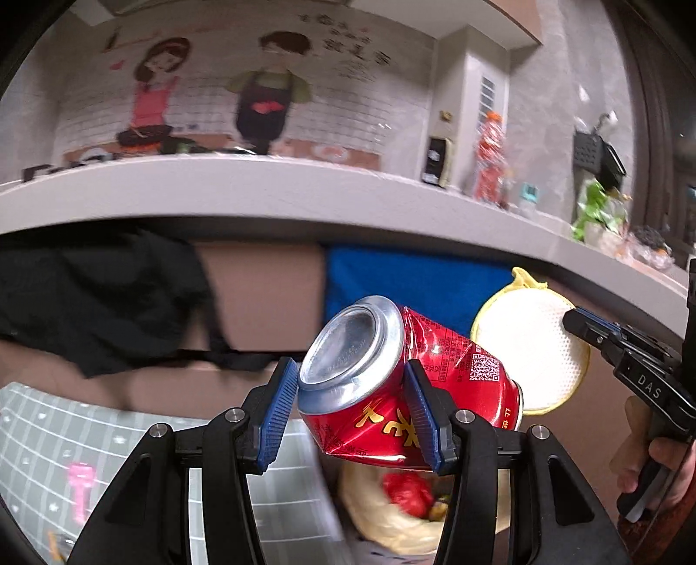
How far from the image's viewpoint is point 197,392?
29.0 centimetres

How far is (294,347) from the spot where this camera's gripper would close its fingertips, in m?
0.191

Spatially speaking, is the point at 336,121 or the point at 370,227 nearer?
the point at 370,227

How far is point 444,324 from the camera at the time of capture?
1.162 ft

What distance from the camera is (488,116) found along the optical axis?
0.523 m

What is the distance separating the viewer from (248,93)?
581mm

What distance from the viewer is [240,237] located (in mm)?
238

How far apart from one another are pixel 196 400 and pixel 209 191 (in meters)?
0.264

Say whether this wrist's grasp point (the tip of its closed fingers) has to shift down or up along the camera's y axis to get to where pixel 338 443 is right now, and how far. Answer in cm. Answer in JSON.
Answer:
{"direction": "down", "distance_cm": 3.0}

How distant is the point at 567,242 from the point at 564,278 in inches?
2.59

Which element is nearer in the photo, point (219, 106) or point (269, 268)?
point (269, 268)

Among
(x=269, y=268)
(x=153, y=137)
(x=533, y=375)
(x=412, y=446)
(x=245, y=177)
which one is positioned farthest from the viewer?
(x=153, y=137)

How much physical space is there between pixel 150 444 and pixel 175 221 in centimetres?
21.7

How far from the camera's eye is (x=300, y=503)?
0.232 meters

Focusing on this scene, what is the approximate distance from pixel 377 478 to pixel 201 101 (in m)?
0.961

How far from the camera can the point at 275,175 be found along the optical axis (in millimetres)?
204

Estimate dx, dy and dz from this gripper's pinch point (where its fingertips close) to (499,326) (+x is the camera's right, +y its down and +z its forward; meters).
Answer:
(0.123, -0.008, 0.062)

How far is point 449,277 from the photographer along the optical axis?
1.071ft

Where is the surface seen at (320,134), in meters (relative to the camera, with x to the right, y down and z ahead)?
(-0.085, -0.480, 0.704)

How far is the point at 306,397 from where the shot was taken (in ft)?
0.359

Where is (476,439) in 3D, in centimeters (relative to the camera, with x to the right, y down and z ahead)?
(3.8, 4.3, 6.4)

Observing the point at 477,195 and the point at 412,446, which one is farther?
the point at 477,195

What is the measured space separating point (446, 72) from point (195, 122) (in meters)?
0.816

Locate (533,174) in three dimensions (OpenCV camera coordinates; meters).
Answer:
(0.544, -0.351, 0.588)

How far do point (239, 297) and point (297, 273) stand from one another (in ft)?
0.217

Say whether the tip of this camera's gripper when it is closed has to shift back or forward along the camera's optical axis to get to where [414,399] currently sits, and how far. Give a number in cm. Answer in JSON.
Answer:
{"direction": "back", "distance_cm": 3.5}

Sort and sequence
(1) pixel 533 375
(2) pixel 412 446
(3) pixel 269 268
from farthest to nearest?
(3) pixel 269 268
(1) pixel 533 375
(2) pixel 412 446
